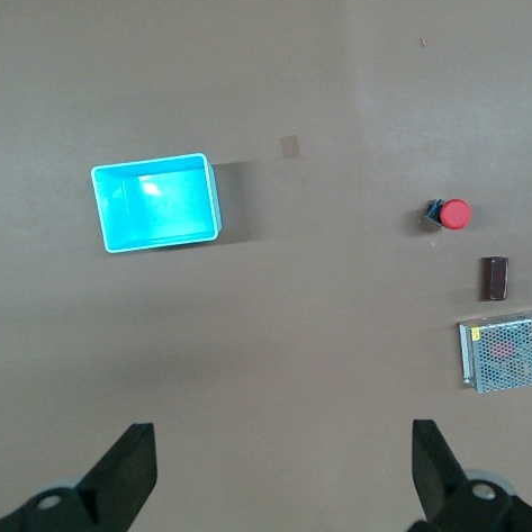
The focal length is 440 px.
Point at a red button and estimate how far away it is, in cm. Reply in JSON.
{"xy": [457, 210], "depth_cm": 54.1}
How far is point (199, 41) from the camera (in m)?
0.576
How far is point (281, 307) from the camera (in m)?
0.628
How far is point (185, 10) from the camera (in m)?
0.571
